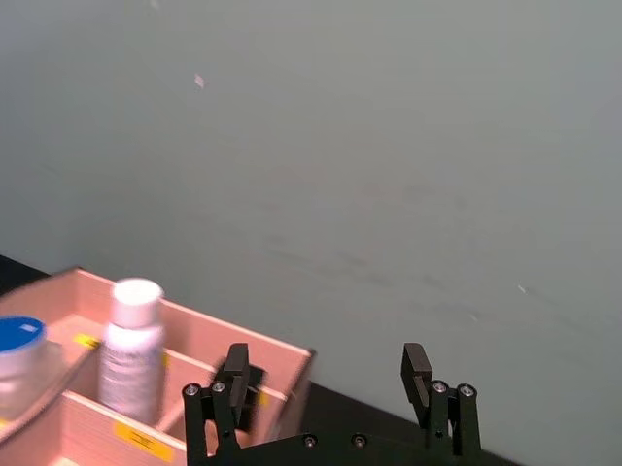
| point [361, 162] camera range | 17.8 inches |
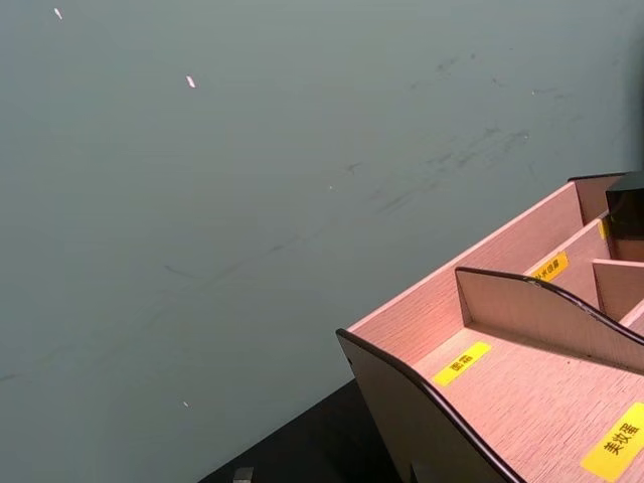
| point [377, 108] camera range | 16.7 inches |
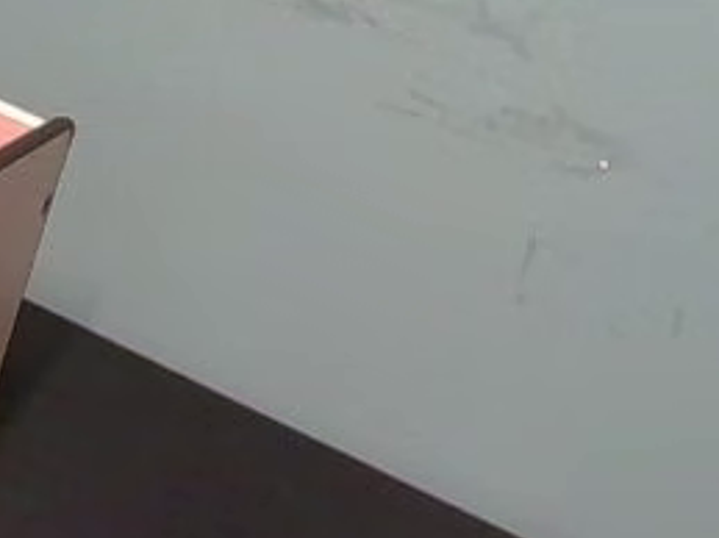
| point [81, 464] camera range | 15.1 inches |
